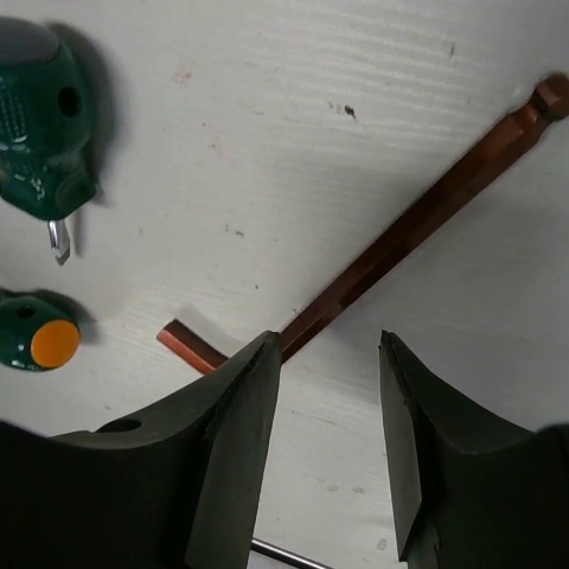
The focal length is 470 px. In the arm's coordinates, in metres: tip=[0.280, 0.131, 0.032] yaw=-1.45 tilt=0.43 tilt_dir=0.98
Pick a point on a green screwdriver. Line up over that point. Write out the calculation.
Green screwdriver: at (31, 101)
Where the gripper would land: (348, 310)
Error right in the image ≈ -0.082 m
Error up in the image ≈ 0.069 m
Image right, in the arm's axes = (cos(yaw), sin(yaw)) = (cos(-1.45), sin(-1.45)) = (0.121, -0.993)
Image up, in the arm's axes = (-sin(yaw), cos(yaw)) = (0.993, 0.121)
Move = error right × image right + error up × image up = -0.082 × (0.121, -0.993) + 0.069 × (0.993, 0.121) = (0.059, 0.090) m
New position = tip + move = (0.280, 0.131) + (0.059, 0.090) = (0.339, 0.221) m
Distance to move = √(0.059² + 0.090²) = 0.108 m
Lined up to begin with (within 0.02 m)? 0.108 ≥ 0.02, so no
